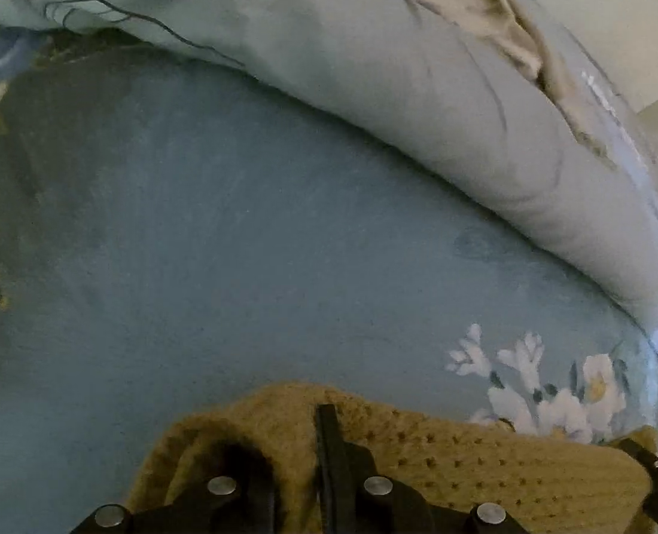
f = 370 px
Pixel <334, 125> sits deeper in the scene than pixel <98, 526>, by 13.8 cm.
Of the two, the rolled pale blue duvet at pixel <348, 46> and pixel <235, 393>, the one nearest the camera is pixel <235, 393>.
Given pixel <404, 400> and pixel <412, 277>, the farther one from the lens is pixel <412, 277>.
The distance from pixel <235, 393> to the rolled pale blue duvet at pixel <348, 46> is 15.6 cm.
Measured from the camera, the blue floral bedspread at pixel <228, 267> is 13.8 cm away.
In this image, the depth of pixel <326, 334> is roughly 14.6 cm.
